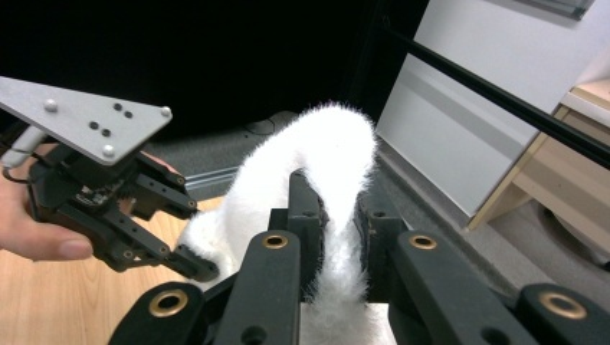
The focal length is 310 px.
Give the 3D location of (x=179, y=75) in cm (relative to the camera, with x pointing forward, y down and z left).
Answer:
(131.6, -40.9, 52.9)

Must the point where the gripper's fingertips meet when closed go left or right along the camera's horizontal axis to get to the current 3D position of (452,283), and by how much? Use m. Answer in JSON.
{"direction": "right", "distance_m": 0.018}

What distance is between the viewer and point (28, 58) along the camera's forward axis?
101.0 cm

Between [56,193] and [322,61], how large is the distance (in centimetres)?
154.6

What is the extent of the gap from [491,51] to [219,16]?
41.69 inches

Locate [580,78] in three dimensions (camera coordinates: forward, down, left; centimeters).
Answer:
(100.2, -30.3, -89.0)

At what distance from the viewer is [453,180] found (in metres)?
1.469

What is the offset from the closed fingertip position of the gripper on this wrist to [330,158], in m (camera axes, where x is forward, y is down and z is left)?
(-0.002, -0.011, 0.000)

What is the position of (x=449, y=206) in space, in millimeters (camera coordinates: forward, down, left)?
(1512, 166, -704)

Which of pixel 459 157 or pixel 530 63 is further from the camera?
pixel 459 157

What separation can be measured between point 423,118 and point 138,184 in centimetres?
150.5

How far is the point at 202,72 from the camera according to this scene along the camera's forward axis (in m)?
1.353

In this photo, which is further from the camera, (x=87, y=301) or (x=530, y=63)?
(x=530, y=63)

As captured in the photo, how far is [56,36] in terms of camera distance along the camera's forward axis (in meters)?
1.006

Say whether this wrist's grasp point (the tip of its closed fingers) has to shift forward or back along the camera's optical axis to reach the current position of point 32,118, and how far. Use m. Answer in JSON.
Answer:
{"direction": "forward", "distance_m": 0.036}

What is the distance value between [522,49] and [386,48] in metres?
0.481

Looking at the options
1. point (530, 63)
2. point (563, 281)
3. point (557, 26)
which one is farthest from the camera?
point (563, 281)

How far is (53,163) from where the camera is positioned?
0.597ft

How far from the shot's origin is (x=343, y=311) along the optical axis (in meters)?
0.083

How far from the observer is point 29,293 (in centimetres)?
40.2

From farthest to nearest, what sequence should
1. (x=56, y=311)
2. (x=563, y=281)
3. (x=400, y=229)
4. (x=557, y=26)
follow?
(x=563, y=281) > (x=557, y=26) > (x=56, y=311) > (x=400, y=229)

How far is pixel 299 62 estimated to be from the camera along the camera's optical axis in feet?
5.057

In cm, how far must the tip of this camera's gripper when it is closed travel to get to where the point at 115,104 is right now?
14.4

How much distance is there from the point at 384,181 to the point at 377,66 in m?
0.627

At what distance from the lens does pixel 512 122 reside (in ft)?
3.908

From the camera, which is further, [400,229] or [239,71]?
[239,71]

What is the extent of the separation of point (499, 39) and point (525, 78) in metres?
0.176
